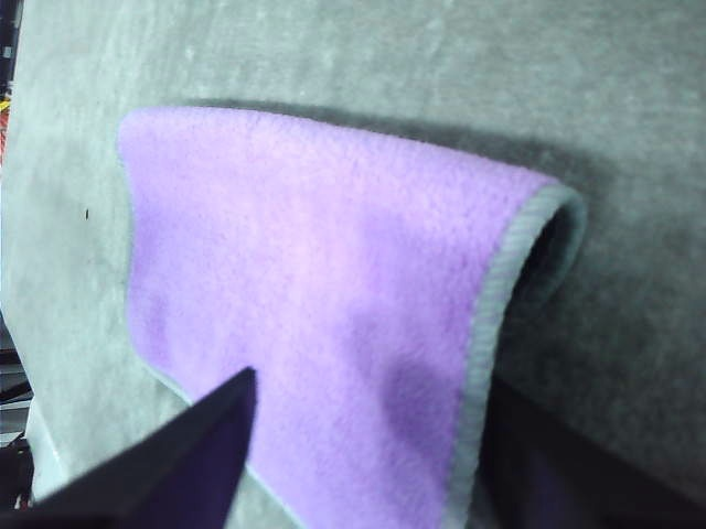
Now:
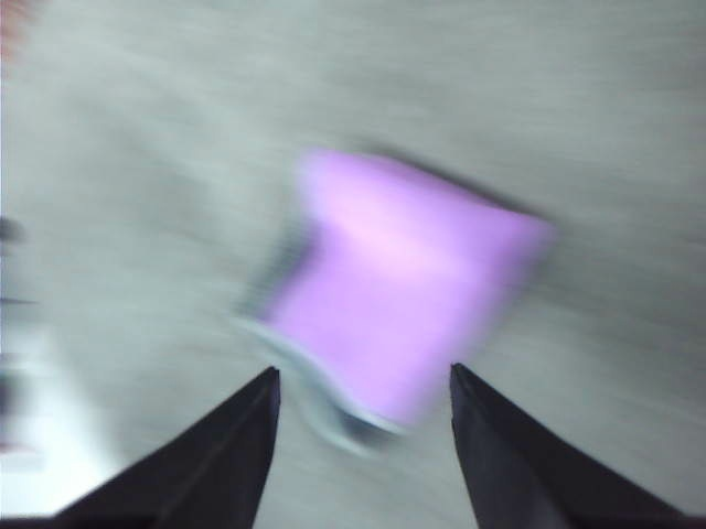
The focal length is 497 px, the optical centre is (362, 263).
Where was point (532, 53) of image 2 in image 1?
out of view
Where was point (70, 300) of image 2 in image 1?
[57, 356]
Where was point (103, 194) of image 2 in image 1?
[65, 251]
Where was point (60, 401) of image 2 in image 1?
[59, 453]
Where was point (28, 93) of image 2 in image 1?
[29, 189]
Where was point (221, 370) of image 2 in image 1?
[132, 383]
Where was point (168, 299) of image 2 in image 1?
[100, 327]
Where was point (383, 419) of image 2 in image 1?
hidden
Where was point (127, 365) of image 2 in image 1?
[86, 402]
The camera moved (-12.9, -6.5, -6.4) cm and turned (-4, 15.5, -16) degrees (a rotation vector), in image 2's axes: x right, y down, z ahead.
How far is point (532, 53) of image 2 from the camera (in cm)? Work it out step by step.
In image 1: out of view, so can't triangulate
Estimated depth ≈ 25.1 cm
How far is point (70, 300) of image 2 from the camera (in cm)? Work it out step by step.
In image 1: (57, 356)
Lens distortion: small
Without the rotation = (57, 356) rotated by (4, -15.5, 16) degrees = (-182, 209)
Disparity in x = -182 - 70 = -252 px
Pixels from centre = -182 - 362 = -544 px
Depth = (focal length · move right - pixels from centre · move ahead) / disparity = (497 · (-12.9) - (-544) · (-6.4)) / (-252) = (-6411.3 - 3481.6) / (-252) = -9892.9 / (-252) = 39.3 cm
